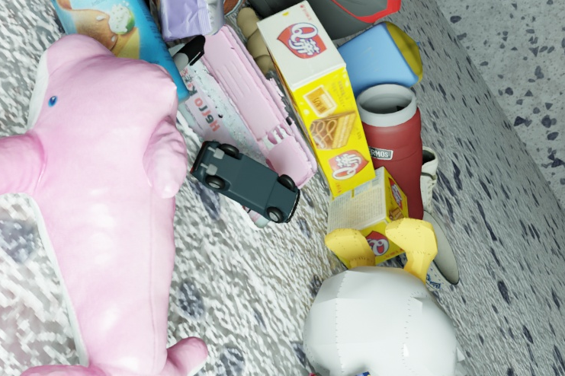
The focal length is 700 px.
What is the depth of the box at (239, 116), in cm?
73.6
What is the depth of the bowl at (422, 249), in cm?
101.0
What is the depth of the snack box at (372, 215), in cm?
86.2
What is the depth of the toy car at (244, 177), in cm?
66.2
